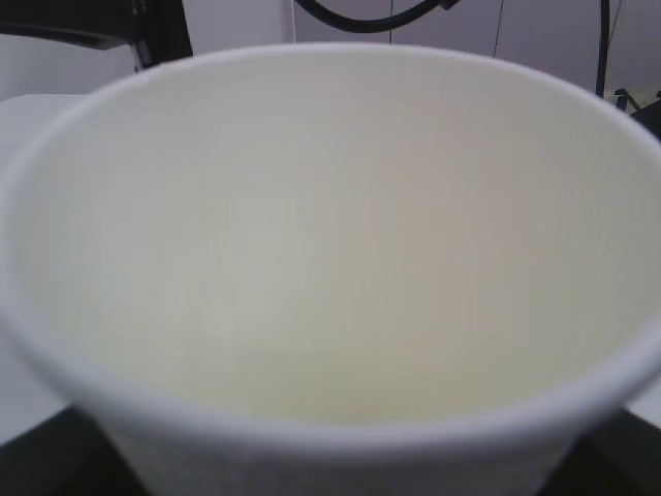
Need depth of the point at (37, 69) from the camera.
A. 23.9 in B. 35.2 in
A. 23.9 in

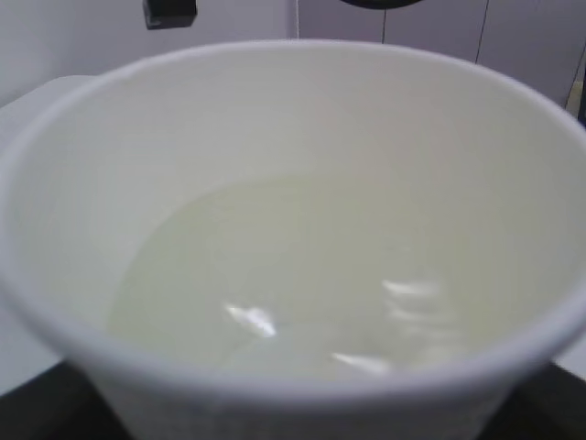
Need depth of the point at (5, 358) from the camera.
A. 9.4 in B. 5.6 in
A. 9.4 in

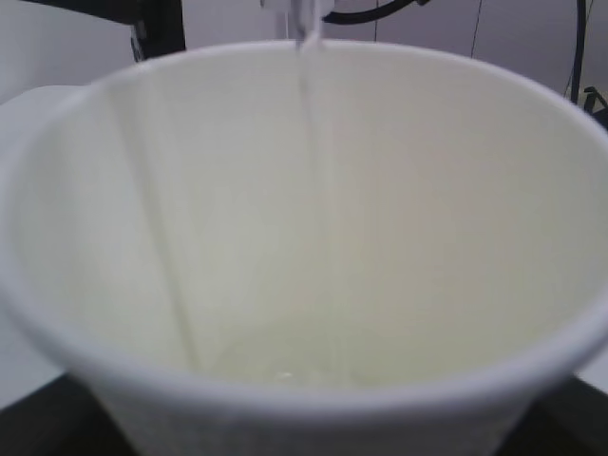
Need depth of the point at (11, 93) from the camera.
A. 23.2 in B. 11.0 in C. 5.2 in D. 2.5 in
A. 23.2 in

